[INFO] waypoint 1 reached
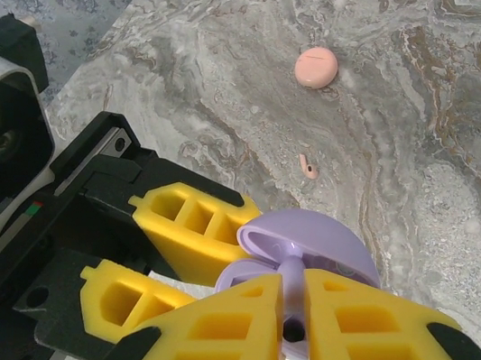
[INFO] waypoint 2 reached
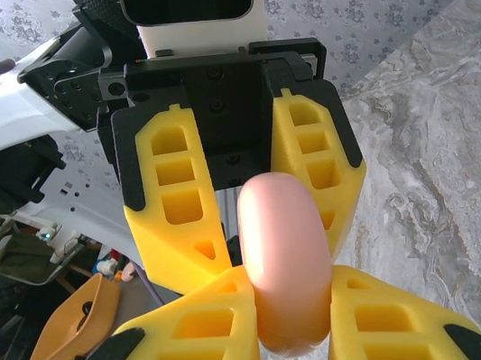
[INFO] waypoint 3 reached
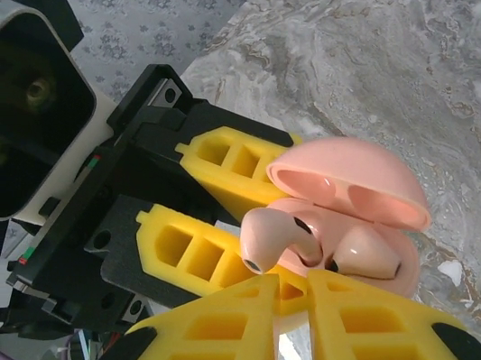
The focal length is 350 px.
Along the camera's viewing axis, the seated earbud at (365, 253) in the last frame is nine centimetres out.
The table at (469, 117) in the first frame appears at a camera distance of thirty-three centimetres.
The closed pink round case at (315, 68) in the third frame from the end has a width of five centimetres.
